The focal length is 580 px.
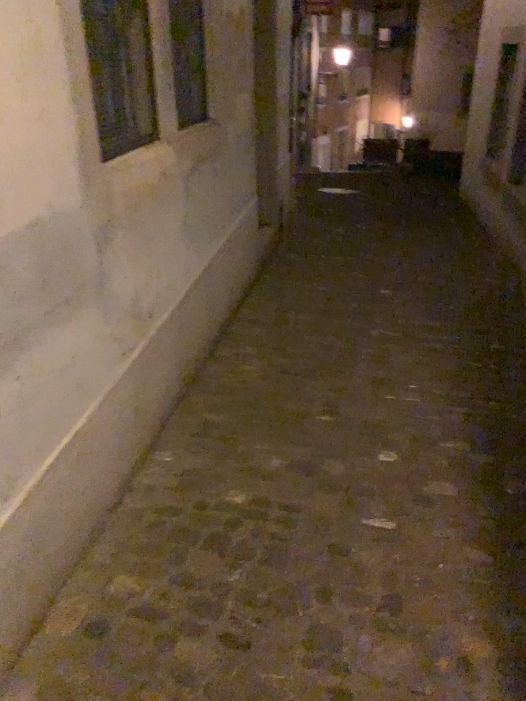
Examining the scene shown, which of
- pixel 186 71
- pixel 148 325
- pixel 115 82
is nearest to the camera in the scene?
pixel 115 82

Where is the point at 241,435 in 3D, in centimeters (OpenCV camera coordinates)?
(-9, 38, 240)

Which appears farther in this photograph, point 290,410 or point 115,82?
point 290,410

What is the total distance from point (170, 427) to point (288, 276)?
7.88 ft

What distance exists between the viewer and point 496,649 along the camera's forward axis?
144 centimetres

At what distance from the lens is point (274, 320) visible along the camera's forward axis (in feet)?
12.0

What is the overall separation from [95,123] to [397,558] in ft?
5.23

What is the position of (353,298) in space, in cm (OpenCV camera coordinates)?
(64, -31, 409)

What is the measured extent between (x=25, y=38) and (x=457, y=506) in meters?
1.84

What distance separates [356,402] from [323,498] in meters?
0.73

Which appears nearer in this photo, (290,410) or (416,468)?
(416,468)

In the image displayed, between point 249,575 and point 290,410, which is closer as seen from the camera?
point 249,575

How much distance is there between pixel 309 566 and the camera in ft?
5.66

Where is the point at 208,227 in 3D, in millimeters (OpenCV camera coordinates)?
(-283, -610, 3070)

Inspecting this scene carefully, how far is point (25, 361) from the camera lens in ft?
4.53

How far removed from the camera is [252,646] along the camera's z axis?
147cm

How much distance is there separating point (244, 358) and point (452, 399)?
1077mm

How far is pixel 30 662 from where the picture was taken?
1398 millimetres

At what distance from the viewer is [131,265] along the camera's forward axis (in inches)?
80.0

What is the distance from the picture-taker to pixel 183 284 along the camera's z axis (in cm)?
266

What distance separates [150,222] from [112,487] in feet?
3.22

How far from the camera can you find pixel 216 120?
3180mm

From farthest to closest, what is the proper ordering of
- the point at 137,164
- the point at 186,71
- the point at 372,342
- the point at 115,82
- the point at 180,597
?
the point at 372,342 → the point at 186,71 → the point at 137,164 → the point at 115,82 → the point at 180,597
